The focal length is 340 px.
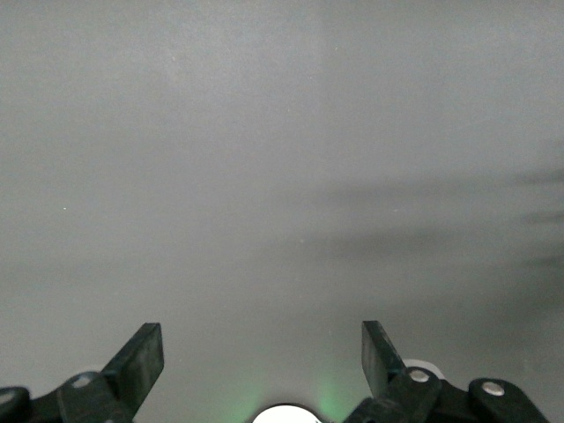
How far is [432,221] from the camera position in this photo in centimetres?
54.4

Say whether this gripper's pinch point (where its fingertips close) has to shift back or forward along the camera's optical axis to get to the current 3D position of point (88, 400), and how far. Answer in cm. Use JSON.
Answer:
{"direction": "back", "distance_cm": 6.6}

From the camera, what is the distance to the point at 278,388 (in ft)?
2.131

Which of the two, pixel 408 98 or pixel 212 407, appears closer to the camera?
pixel 408 98

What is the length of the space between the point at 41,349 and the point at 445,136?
79.9cm

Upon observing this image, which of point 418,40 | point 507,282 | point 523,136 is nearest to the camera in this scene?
point 418,40

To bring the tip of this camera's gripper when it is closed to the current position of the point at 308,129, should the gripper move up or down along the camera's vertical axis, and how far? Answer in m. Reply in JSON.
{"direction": "up", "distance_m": 0.189}

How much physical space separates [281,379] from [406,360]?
235 millimetres

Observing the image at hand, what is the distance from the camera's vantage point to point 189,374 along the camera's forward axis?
2.121ft

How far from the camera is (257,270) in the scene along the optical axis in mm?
578

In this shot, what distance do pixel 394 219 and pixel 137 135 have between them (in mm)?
419

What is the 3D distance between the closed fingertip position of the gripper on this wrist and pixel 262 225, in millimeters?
393

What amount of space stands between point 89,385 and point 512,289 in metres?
0.654

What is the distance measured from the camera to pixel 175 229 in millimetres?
560

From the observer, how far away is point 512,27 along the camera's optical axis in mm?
459

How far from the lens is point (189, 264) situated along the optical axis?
1.899ft

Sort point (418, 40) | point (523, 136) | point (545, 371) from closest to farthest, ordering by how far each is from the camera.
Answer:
point (418, 40)
point (523, 136)
point (545, 371)

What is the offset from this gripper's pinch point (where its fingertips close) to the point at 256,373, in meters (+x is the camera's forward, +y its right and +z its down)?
(0.477, -0.042, 0.235)

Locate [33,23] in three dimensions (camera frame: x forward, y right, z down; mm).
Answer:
(473, -350, -267)

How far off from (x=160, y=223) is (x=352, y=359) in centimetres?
41.9

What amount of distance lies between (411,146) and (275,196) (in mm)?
219

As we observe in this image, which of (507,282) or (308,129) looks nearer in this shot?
(308,129)

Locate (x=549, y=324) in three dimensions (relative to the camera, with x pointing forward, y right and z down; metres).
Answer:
(0.593, 0.463, 0.192)

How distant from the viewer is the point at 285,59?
478 mm

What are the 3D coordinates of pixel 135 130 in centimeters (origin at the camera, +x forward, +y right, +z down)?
(51.4, -22.6, -12.8)

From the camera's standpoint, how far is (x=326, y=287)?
0.584m

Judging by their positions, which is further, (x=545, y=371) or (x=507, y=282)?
(x=545, y=371)
